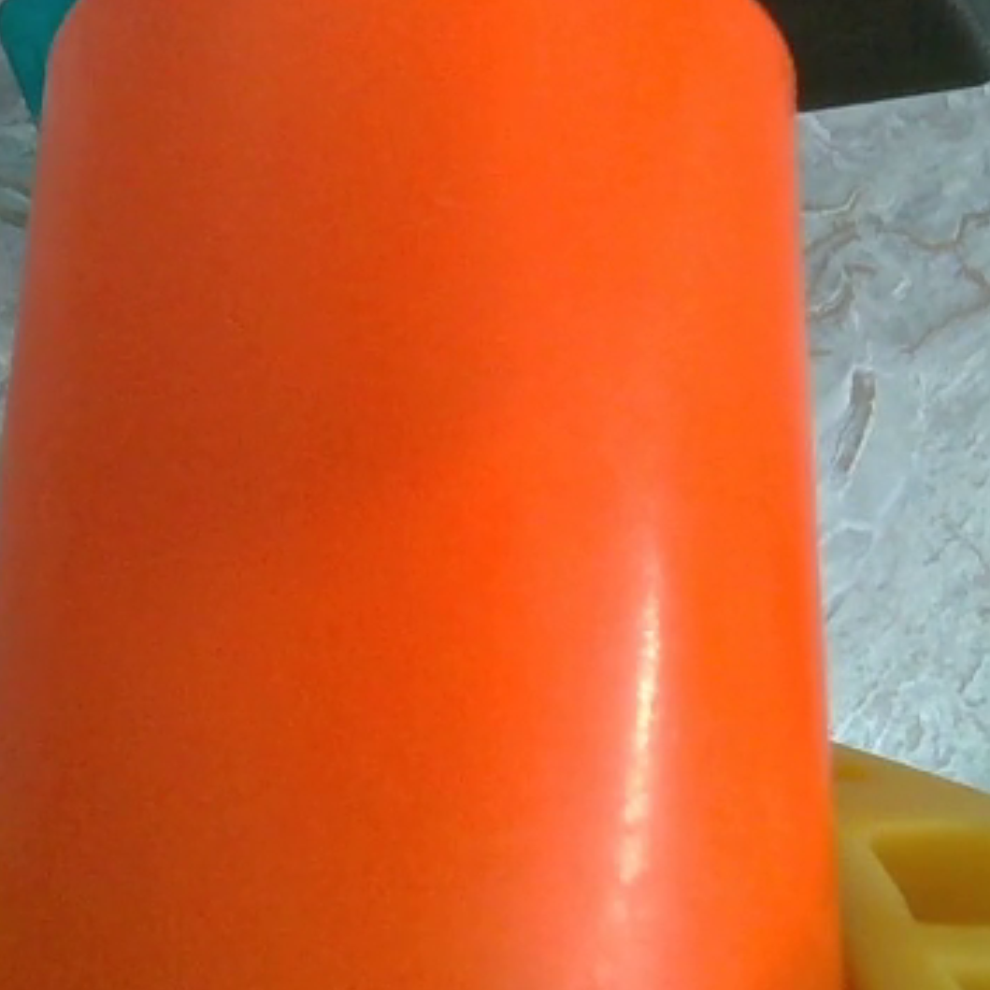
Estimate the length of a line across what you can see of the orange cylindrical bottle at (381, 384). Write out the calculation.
Real size ≈ 4.7 cm
Endpoints: (15, 384), (803, 384)
Apparent size = 803 − 15 = 788 px
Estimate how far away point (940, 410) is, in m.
0.233
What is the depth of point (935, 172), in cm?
25.6
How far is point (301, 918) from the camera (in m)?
0.050
